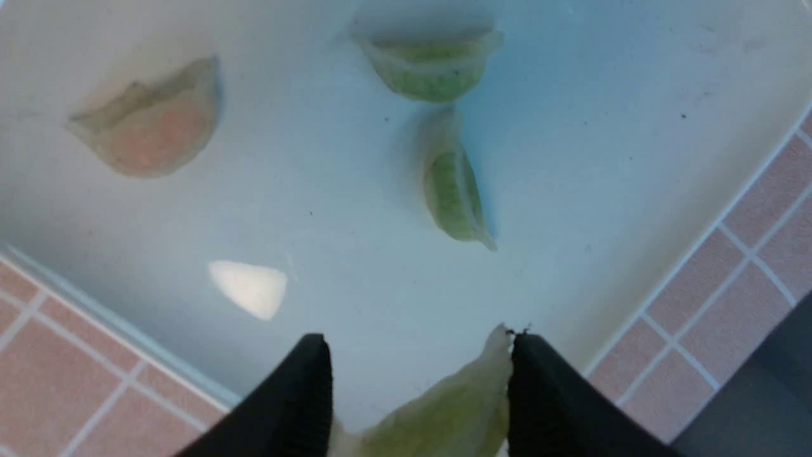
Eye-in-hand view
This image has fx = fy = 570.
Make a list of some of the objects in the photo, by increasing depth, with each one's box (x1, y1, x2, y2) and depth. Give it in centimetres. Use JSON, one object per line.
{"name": "orange dumpling", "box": [67, 58, 219, 178], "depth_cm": 17.9}
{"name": "white tray", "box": [0, 0, 812, 428], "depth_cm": 21.5}

